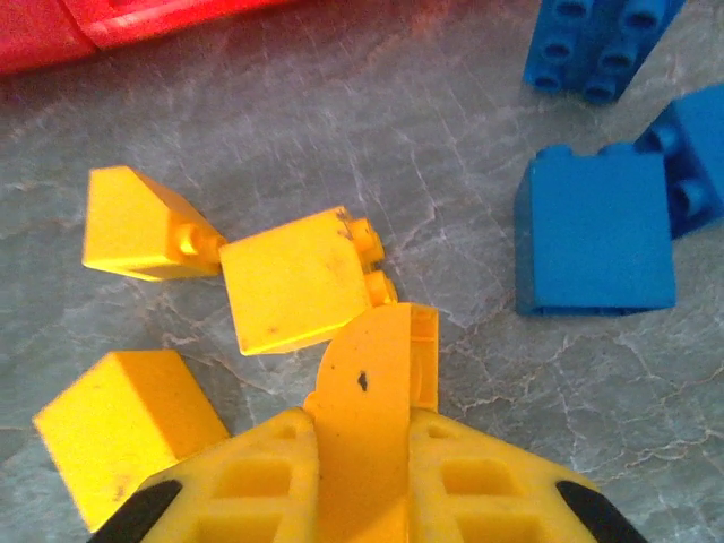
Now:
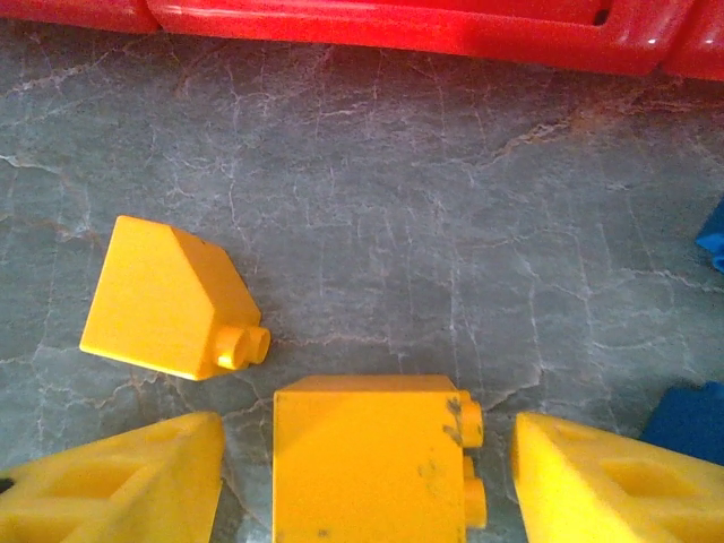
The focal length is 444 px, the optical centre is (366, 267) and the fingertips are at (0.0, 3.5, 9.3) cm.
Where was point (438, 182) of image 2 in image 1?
[325, 100]
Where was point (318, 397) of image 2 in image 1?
[250, 240]
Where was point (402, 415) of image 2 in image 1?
[308, 233]
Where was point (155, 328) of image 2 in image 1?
[132, 234]
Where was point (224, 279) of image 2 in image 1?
[180, 205]
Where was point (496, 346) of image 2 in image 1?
[396, 201]
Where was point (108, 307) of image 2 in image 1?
[97, 231]
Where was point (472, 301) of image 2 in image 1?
[370, 174]
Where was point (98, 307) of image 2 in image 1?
[92, 233]
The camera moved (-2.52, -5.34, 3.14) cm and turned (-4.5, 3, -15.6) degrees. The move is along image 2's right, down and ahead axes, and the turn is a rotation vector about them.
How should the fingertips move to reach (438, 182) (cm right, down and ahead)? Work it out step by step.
Same point in image 1: (325, 100)
Lens distortion: small
Without the rotation = (325, 100) rotated by (4.5, -3, 15.6) degrees = (353, 50)
Disparity in y = 50 - 182 = -132 px
Pixels from centre = 50 - 267 = -217 px
Depth = (focal length * move down - pixels from centre * move ahead) / disparity = (444 * (-5.34) - (-217) * 3.14) / (-132) = (-2370.96 - (-681.38)) / (-132) = -1689.58 / (-132) = 12.8 cm
Right of the camera = (x - centre x) * depth / focal length = (438 - 366) * 12.8 / 444 = 2.1 cm
Down from the camera = (y - centre y) * depth / focal length = (182 - 267) * 12.8 / 444 = -2.5 cm
Offset = (right, down, depth) - fingertips = (2.1, -2.5, 12.8) - (0.0, 3.5, 9.3) = (2.1, -6.0, 3.5) cm
Between the fingers? no
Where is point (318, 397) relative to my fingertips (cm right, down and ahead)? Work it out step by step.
Same point in image 1: (250, 240)
Lens distortion: small
Without the rotation = (250, 240) rotated by (4.5, -3, 15.6) degrees = (240, 170)
Disparity in y = 170 - 397 = -227 px
Pixels from centre = 170 - 267 = -97 px
Depth = (focal length * move down - pixels from centre * move ahead) / disparity = (444 * (-5.34) - (-97) * 3.14) / (-227) = (-2370.96 - (-304.58)) / (-227) = -2066.38 / (-227) = 9.1 cm
Right of the camera = (x - centre x) * depth / focal length = (318 - 366) * 9.1 / 444 = -1.0 cm
Down from the camera = (y - centre y) * depth / focal length = (397 - 267) * 9.1 / 444 = 2.7 cm
Offset = (right, down, depth) - fingertips = (-1.0, 2.7, 9.1) - (0.0, 3.5, 9.3) = (-1.0, -0.8, -0.2) cm
Between the fingers? yes
